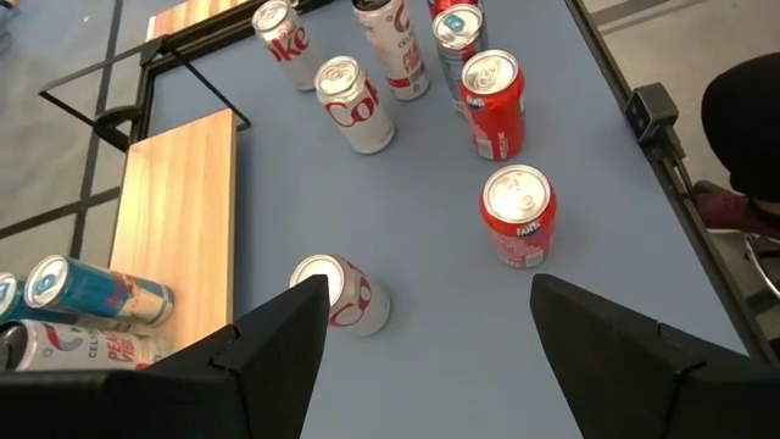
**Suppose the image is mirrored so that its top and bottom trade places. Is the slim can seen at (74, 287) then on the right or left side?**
left

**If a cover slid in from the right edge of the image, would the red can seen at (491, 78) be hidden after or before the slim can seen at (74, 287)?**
before

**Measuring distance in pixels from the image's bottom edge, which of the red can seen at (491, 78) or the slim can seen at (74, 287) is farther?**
the red can

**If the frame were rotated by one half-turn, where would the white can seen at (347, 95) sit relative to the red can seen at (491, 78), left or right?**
right

